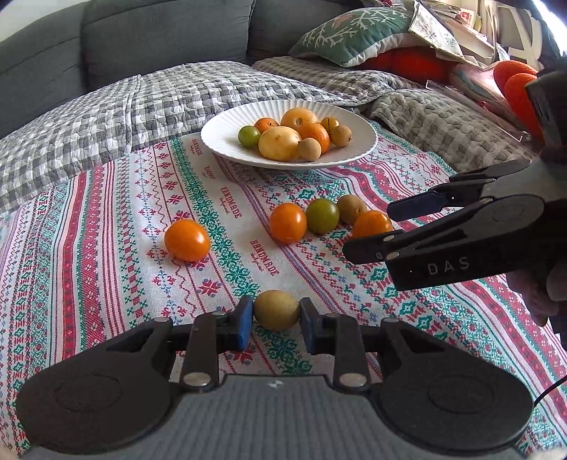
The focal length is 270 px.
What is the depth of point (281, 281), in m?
0.193
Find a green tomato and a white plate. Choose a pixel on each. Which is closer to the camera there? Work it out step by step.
Green tomato: pixel (321, 213), depth ~ 21.8 cm
White plate: pixel (219, 133), depth ~ 30.5 cm
Compare the depths: 21.8 < 30.5
Closer to the camera: green tomato
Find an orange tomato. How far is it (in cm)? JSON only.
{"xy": [187, 241], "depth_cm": 19.2}
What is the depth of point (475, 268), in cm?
8.6
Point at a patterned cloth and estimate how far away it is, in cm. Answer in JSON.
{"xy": [87, 269], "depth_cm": 18.7}
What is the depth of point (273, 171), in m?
0.293
